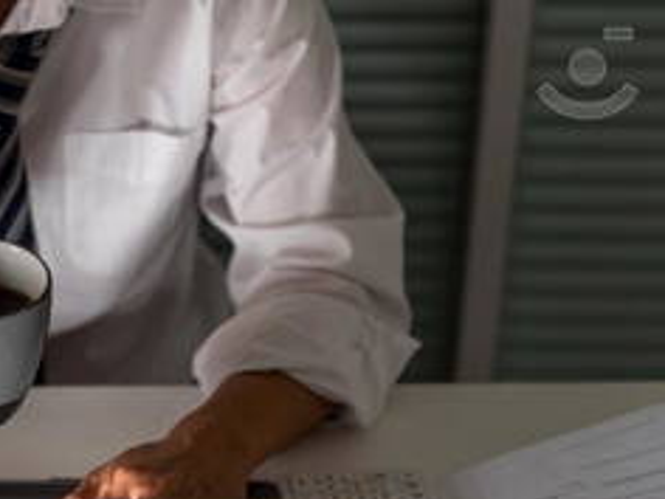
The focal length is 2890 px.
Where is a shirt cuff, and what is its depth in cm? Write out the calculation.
Location: (311, 350)
Edge pixels: (207, 339), (407, 362)
Span in the image = √((407 - 207)² + (362 - 339)²) = 201 px
Actual span ≈ 12.6 cm
Depth = focal length × actual span / span in the image = 2890 × 12.6 / 201 = 181.2 cm
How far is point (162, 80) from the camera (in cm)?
196.7
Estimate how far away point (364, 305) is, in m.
1.866
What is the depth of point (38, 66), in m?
1.935
